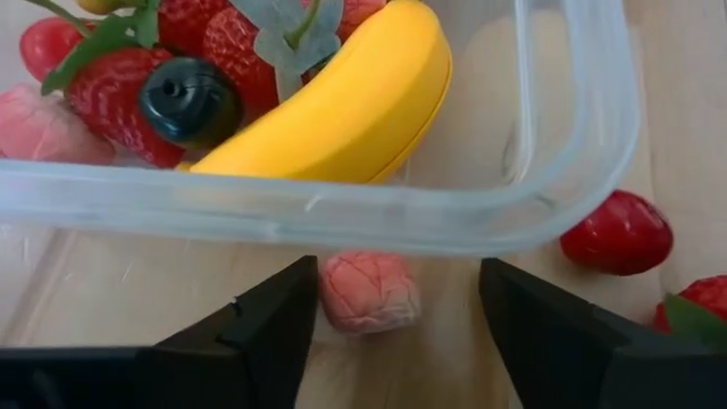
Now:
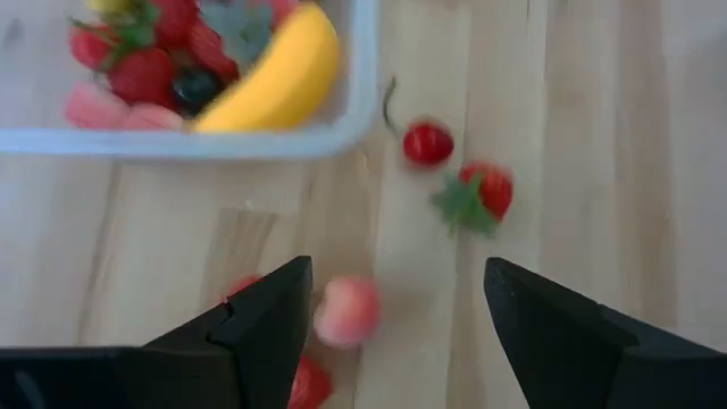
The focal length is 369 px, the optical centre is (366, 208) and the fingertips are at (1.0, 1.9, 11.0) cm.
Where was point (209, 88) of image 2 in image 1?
[213, 110]
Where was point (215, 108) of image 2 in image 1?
[224, 145]
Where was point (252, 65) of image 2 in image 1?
[304, 86]
